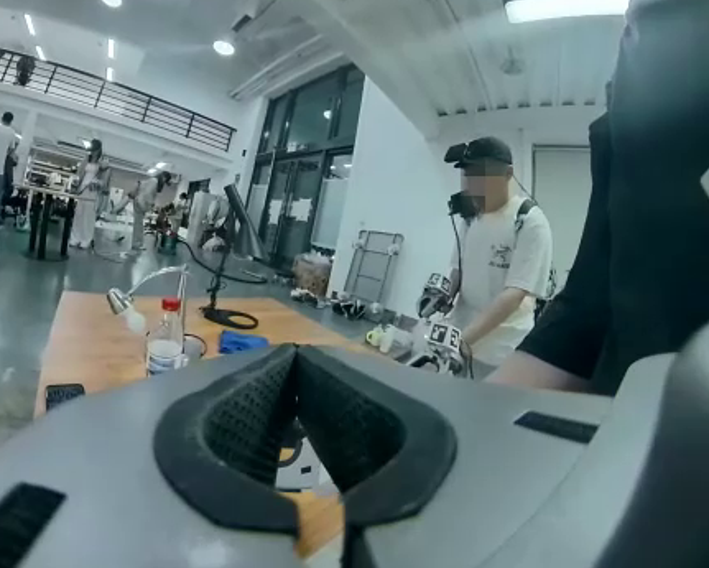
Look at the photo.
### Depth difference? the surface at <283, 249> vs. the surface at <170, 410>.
15.5 feet

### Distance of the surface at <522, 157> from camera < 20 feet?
Yep

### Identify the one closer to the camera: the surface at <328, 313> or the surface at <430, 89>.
The surface at <430, 89>

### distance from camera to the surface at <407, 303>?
10.5 feet

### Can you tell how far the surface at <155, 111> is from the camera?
10.8 feet

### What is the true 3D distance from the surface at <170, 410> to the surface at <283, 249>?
16.3 feet

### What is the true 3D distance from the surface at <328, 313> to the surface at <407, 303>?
3.2 feet

